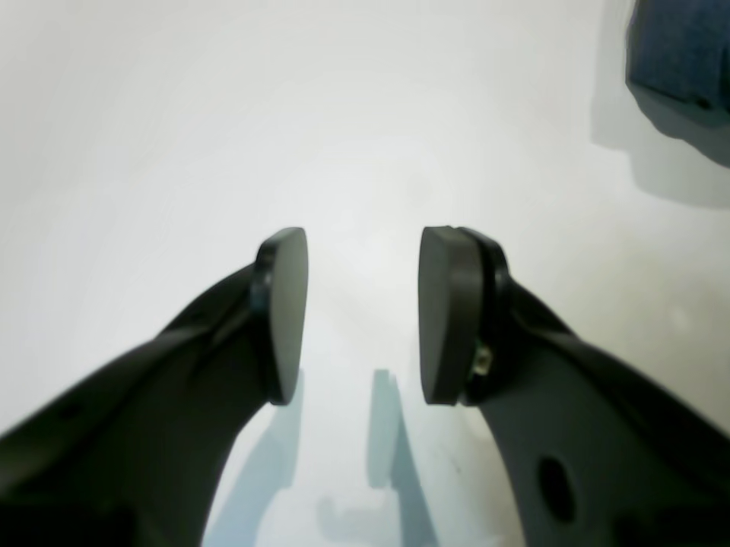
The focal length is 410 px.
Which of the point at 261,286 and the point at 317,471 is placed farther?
the point at 317,471

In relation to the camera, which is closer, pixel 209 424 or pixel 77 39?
pixel 209 424

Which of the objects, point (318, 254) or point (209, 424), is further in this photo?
point (318, 254)

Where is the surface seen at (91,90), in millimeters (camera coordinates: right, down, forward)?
(-151, -102, 234)

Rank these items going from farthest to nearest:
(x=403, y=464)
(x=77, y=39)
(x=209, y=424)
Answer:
1. (x=77, y=39)
2. (x=403, y=464)
3. (x=209, y=424)

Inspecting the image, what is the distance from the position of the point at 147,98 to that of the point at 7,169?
0.081m

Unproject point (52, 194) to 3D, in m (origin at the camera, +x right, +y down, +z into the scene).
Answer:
(-0.161, -0.041, 0.219)

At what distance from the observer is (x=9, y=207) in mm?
217

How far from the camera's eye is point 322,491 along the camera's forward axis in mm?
175

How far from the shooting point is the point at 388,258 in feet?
0.661

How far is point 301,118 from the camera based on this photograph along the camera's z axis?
0.738 ft

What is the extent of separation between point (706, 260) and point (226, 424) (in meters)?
0.229

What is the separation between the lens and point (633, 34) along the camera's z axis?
23.1 centimetres

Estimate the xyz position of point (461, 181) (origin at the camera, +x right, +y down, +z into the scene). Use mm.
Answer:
(50, -47, 211)

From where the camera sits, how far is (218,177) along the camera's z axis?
218mm

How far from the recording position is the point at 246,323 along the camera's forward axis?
3.36 inches

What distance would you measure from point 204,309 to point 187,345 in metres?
0.013

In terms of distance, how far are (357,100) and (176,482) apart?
0.205 m

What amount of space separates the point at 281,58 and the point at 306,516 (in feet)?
0.766

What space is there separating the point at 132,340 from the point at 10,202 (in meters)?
0.103

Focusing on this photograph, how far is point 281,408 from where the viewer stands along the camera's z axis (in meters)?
0.185

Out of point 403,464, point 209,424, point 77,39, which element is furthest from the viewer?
point 77,39

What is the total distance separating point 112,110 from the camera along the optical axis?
0.231m
